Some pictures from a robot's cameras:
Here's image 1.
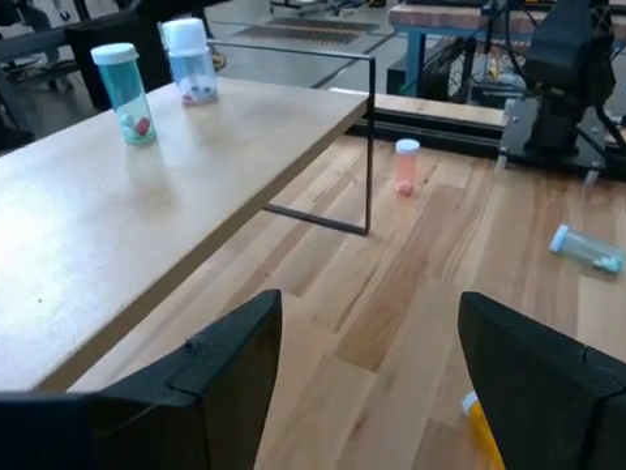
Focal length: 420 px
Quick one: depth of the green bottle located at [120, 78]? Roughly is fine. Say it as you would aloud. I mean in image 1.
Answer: Twenty-eight centimetres
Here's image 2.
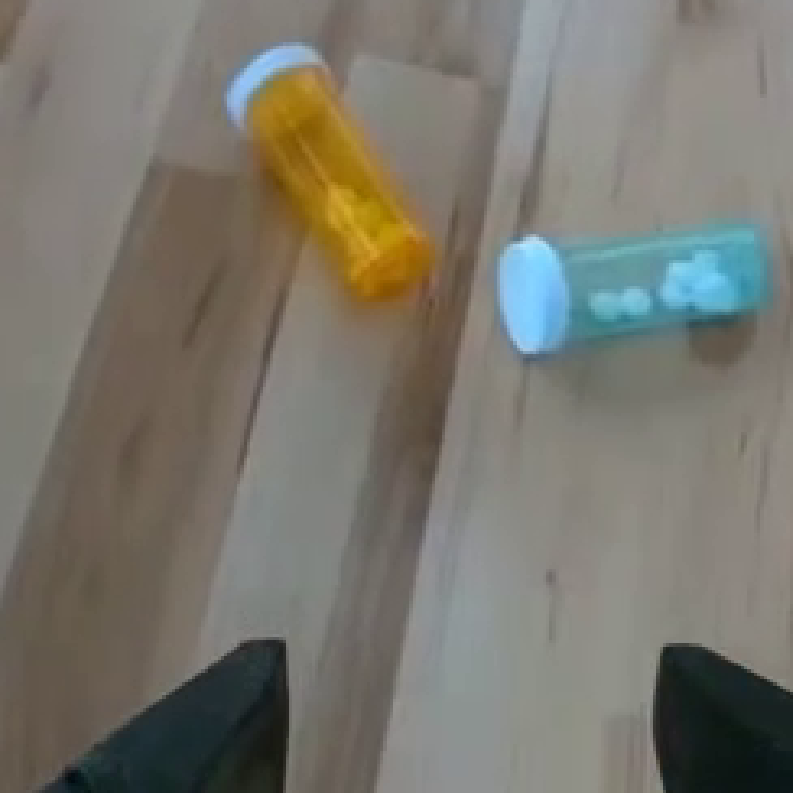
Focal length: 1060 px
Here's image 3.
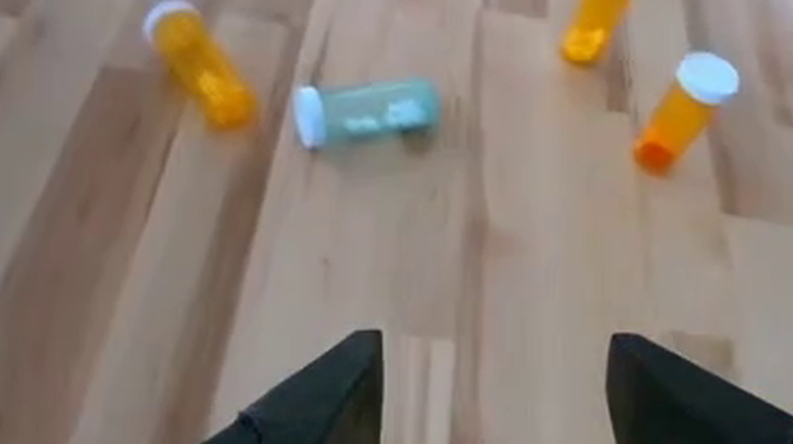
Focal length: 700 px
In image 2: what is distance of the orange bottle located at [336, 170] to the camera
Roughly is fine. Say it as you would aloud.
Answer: Twenty-six centimetres
